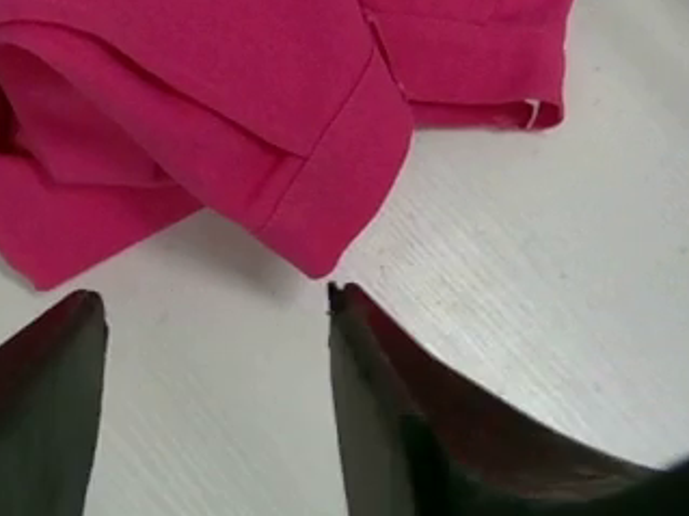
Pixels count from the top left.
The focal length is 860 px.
the depth at the spot at pixel 182,340? Answer in a sentence.
Answer: The depth at the spot at pixel 182,340 is 38.4 centimetres.
The spot at pixel 305,400 — depth? Answer in a sentence.
Answer: The spot at pixel 305,400 is at a depth of 38.9 centimetres.
Depth ordering question: the spot at pixel 631,165 in front of the spot at pixel 48,381 relative to the camera? Write 1 for yes and 0 for no.
Answer: 0
Give the depth of the spot at pixel 253,374 relative to the camera. Answer in a sentence.
Answer: The spot at pixel 253,374 lies at roughly 38.7 centimetres from the camera.
In this picture, how far from the camera is the spot at pixel 57,102? Answer in a sentence.
Answer: The depth at the spot at pixel 57,102 is 33.2 centimetres.
Taking 16 centimetres as the threshold, is the spot at pixel 35,247 beyond it from the camera? Write 1 for yes and 0 for no.
Answer: 1
